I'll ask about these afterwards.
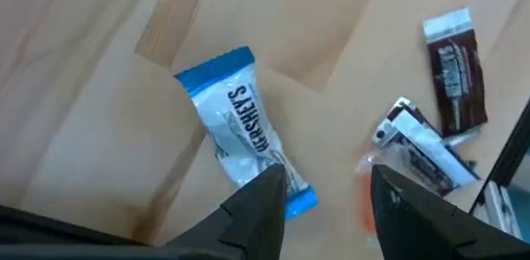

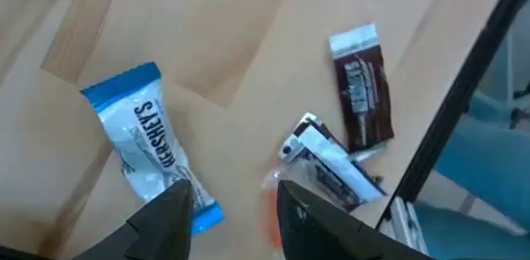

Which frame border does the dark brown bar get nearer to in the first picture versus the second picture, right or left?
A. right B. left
A

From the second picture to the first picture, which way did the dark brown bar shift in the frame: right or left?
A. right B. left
A

